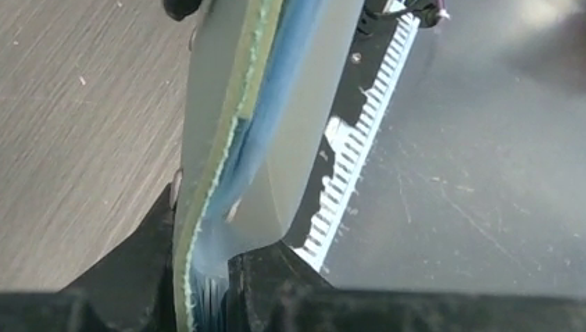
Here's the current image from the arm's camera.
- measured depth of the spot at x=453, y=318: 4cm
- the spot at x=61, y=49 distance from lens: 45cm
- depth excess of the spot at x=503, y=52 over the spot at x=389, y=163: 14cm
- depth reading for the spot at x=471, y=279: 61cm
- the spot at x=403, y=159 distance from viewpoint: 60cm
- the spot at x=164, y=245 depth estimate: 10cm
